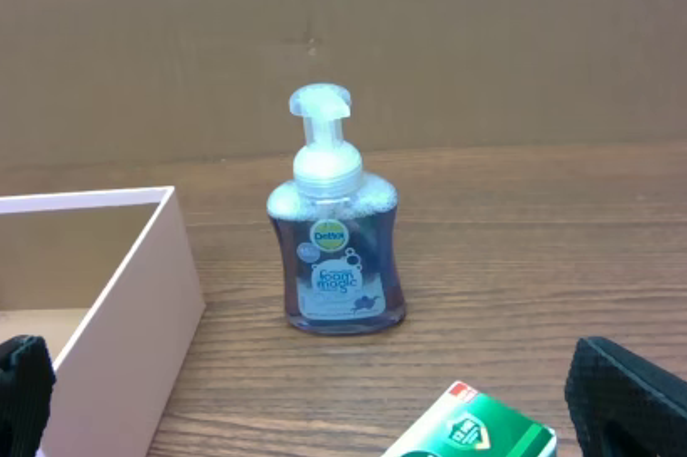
side-to-side offset of the pump bottle seen at (339,248) from fingertips
Tell me briefly.
Answer: About 2.1 centimeters right, I think.
Quick check: fingertips to the pump bottle seen at (339,248), along the approach axis, how far? Tell me briefly.
Answer: Looks like 20.9 centimeters.
